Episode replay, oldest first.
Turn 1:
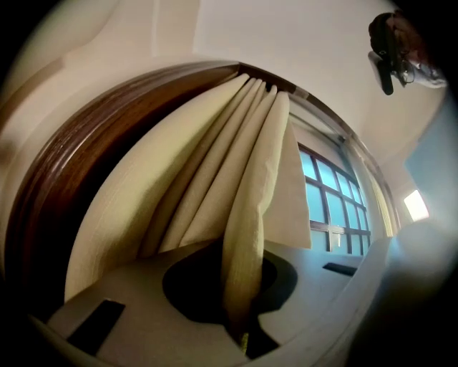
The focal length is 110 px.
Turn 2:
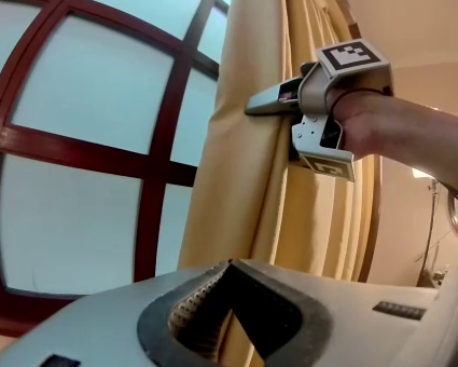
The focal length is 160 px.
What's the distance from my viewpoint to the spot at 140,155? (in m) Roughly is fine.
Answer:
0.25
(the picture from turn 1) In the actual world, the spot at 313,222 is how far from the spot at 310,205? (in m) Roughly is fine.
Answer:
0.08
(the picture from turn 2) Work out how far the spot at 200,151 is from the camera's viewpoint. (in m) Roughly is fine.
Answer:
0.33
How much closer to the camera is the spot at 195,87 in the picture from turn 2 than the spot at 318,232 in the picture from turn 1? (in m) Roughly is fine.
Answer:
0.08
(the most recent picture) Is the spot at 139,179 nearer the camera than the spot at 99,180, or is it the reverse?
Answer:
spot at 99,180
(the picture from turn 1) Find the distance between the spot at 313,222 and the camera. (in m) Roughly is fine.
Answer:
0.41
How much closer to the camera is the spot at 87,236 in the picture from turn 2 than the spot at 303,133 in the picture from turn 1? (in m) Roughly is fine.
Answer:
0.58
